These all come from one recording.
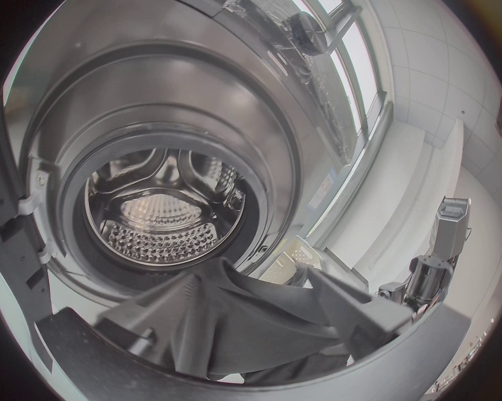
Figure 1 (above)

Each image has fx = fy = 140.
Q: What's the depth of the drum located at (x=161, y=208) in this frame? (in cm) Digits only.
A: 42
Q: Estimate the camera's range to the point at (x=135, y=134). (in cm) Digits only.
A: 9
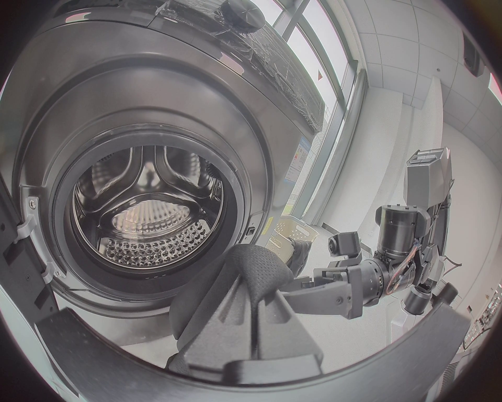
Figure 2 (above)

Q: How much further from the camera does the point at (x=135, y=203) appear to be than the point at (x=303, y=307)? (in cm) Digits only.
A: 27
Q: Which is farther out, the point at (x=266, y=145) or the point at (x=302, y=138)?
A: point at (x=302, y=138)
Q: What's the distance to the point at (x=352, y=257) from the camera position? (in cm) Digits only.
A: 14
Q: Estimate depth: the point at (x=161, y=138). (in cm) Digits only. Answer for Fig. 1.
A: 10
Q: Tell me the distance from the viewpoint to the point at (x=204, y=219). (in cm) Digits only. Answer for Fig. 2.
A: 55
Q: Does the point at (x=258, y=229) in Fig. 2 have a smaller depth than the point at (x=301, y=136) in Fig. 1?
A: nope
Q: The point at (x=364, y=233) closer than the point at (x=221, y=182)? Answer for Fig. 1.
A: nope
